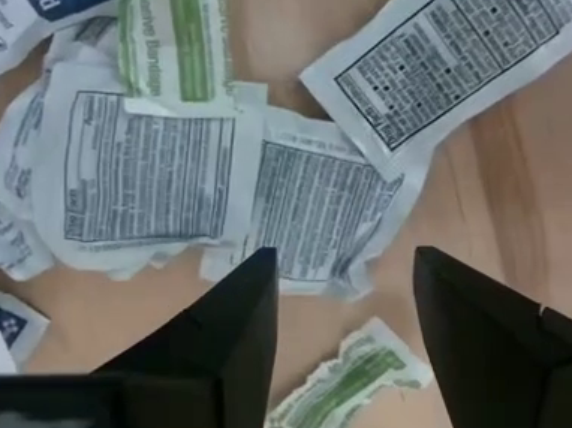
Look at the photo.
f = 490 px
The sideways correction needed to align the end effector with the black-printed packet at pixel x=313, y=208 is 9 millimeters left.
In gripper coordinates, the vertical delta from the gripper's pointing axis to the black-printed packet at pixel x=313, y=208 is 9 millimeters up.
